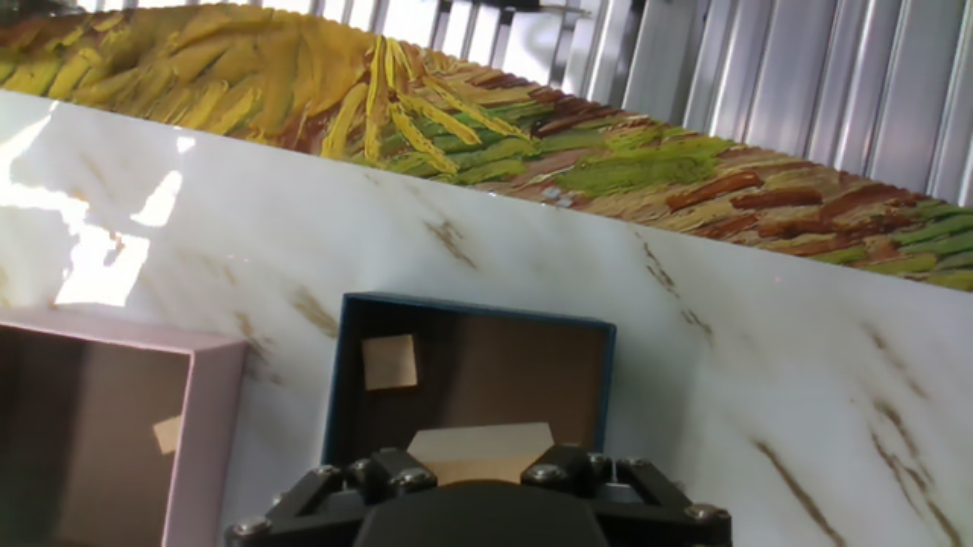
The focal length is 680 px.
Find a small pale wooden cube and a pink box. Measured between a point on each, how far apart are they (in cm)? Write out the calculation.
Small pale wooden cube: pixel (386, 351), depth: about 40.2 cm
Pink box: pixel (119, 389), depth: about 43.5 cm
Difference in the image plane: about 17.6 cm
Depth difference = 43.5 - 40.2 = 3.3 cm
Distance = sqrt(difference in the image plane^2 + depth difference^2) = sqrt(17.6^2 + 3.3^2) = 17.9 cm
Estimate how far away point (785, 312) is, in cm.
42.8
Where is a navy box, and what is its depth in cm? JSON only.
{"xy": [511, 365], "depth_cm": 42.9}
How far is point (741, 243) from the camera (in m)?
0.429
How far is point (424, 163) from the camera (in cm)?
43.7
